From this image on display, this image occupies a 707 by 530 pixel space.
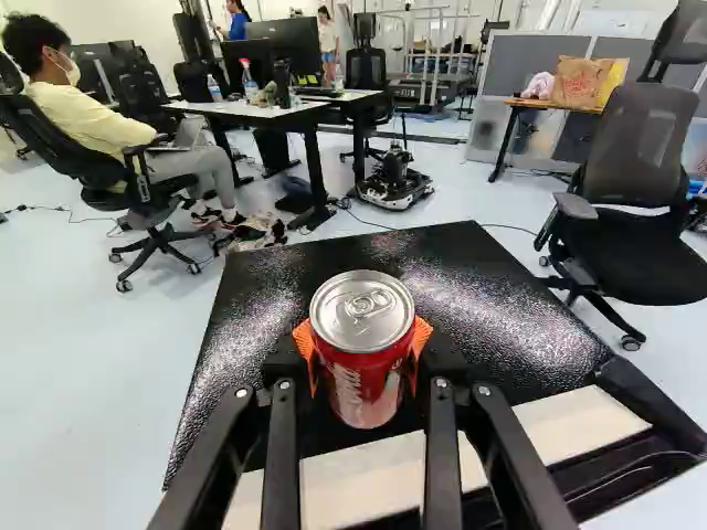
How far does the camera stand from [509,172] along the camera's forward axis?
290.8 cm

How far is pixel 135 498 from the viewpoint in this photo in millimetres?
800

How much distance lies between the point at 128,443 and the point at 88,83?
3.118 m

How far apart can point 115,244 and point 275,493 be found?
2.638m

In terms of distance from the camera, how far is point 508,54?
2.437 metres

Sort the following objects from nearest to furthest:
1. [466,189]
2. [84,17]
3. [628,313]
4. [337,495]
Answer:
[337,495] → [628,313] → [466,189] → [84,17]

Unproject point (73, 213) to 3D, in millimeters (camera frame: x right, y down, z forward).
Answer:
(-2724, -581, 2398)

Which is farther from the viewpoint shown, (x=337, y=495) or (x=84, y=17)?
(x=84, y=17)

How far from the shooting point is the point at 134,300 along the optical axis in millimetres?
1484

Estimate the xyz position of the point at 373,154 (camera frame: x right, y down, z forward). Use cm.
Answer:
(12.0, -136.1, 294.4)

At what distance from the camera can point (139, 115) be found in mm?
2212

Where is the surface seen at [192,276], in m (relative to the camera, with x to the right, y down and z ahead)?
(-1.065, 0.007, 1.638)

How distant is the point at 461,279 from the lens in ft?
1.278

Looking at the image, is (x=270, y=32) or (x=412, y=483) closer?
(x=412, y=483)

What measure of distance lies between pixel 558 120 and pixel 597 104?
2.150 feet

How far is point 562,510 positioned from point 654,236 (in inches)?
60.07

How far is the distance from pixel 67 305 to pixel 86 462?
1.068m

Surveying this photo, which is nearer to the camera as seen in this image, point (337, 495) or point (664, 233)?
point (337, 495)

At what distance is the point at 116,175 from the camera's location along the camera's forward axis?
4.043 ft

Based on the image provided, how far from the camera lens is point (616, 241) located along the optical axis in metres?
1.041

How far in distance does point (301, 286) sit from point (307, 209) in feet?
6.557

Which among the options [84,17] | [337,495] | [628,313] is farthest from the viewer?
[84,17]

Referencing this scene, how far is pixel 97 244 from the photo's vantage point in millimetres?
1973
